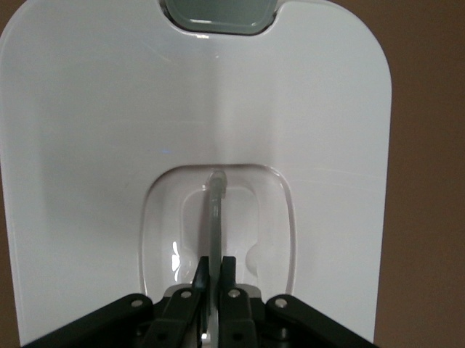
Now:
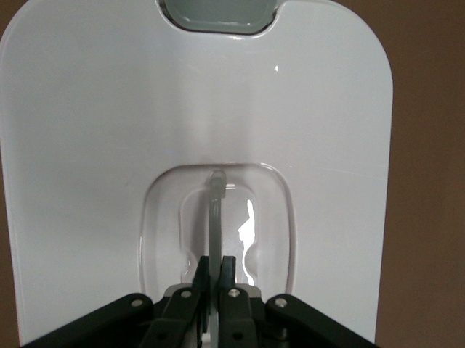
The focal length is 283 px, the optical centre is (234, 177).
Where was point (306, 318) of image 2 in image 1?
on the gripper
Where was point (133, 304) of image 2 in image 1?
on the gripper
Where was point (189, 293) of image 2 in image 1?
on the gripper
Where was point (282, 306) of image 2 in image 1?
on the gripper
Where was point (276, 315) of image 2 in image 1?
on the gripper
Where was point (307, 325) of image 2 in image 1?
on the gripper
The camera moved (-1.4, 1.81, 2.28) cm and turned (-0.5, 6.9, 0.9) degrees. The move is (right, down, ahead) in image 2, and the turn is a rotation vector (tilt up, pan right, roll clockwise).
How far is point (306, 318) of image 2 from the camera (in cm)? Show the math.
Same point in image 1: it moves with the camera, so can't triangulate
Depth ≈ 10.1 cm
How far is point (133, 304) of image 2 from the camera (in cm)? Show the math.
Same point in image 1: it moves with the camera, so can't triangulate
Depth ≈ 11.0 cm
